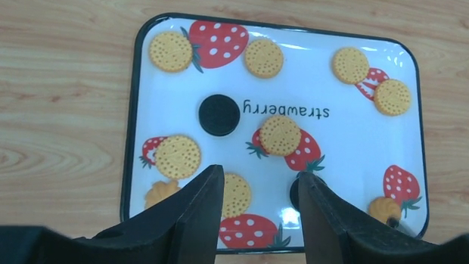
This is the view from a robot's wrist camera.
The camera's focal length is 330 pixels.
If the robot moves its gripper to the right, does the gripper move toward the golden cookie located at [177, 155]?

Nope

Would you say the strawberry tray located at [359, 149] sits to the left of the gripper?

Nope

